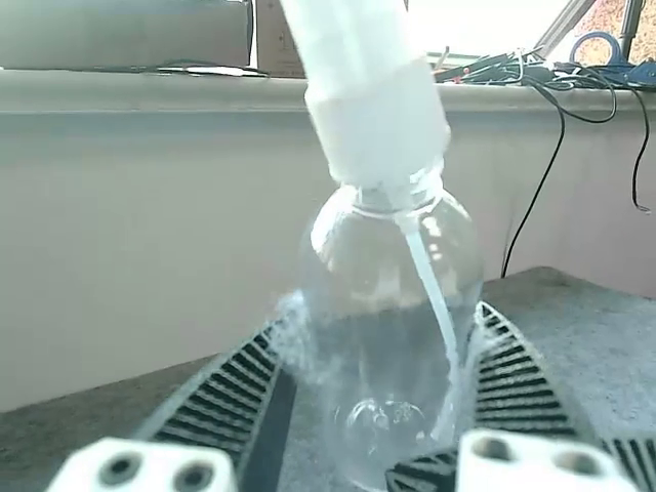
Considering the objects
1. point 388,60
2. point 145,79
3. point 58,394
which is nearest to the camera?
point 388,60

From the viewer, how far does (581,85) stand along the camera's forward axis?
70.9 cm

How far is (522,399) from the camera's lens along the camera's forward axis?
8.7 cm

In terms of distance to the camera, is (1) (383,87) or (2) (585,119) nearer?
(1) (383,87)

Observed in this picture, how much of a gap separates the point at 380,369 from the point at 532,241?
2.360 ft

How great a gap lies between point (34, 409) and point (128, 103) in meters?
0.258

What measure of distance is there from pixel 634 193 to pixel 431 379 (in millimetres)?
984

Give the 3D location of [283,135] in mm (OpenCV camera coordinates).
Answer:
(-45, -112, 471)

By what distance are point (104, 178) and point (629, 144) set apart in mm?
893

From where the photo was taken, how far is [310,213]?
512 mm

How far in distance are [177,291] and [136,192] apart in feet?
0.337

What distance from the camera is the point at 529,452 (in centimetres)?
7.2

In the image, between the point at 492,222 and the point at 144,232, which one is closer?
the point at 144,232

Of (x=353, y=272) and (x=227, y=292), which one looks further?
(x=227, y=292)

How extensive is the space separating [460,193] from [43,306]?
1.653 feet

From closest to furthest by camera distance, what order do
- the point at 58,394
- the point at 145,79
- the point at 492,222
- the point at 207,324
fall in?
the point at 145,79, the point at 58,394, the point at 207,324, the point at 492,222

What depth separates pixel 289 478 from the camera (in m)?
0.297

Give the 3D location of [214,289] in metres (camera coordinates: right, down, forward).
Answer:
(-0.115, 0.045, 0.469)

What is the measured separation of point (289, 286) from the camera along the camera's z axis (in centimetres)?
51.9

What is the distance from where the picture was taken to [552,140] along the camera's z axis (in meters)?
0.725

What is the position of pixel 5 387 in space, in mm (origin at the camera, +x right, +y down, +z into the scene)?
(-267, 118, 383)

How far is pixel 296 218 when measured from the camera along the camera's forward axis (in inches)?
19.85

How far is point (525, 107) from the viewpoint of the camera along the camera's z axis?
64.8cm
